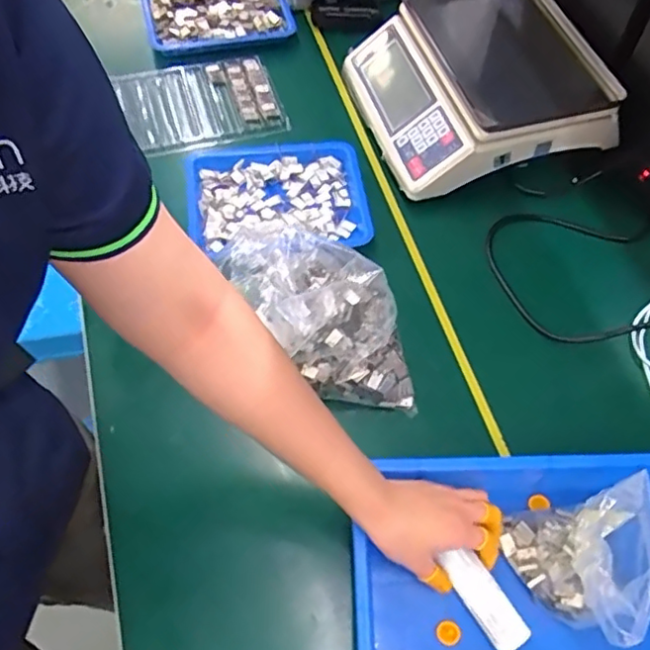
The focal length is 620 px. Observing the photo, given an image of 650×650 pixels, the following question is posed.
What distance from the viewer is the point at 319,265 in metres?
0.695

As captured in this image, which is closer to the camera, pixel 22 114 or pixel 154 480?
pixel 22 114

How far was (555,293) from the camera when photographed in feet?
2.424

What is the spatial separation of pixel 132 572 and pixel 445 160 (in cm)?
59.8

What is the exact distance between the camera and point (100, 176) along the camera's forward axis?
0.311m

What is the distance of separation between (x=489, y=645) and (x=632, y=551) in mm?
148

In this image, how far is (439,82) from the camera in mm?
800

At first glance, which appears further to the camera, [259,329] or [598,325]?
[598,325]

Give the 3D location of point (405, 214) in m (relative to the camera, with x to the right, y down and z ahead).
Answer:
(0.104, -0.144, 0.801)

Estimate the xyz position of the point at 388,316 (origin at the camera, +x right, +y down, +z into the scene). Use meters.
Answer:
(0.066, -0.009, 0.636)

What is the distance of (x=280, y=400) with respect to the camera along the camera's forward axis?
463 millimetres

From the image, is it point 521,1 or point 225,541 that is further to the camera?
point 521,1

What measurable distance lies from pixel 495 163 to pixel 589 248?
0.532ft

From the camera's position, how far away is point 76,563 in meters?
0.628

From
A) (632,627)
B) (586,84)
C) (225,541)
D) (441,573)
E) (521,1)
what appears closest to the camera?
(632,627)

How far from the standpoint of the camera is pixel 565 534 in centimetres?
54.7

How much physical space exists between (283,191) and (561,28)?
0.439 metres

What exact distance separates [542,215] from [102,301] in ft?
1.957

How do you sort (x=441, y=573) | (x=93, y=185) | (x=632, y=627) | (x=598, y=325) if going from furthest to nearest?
(x=598, y=325) → (x=441, y=573) → (x=632, y=627) → (x=93, y=185)

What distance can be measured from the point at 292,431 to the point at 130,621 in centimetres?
24.4

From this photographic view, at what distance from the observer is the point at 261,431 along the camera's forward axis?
475mm

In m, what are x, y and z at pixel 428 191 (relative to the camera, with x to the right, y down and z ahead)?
(0.138, -0.177, 0.817)

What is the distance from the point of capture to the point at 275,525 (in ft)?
2.022
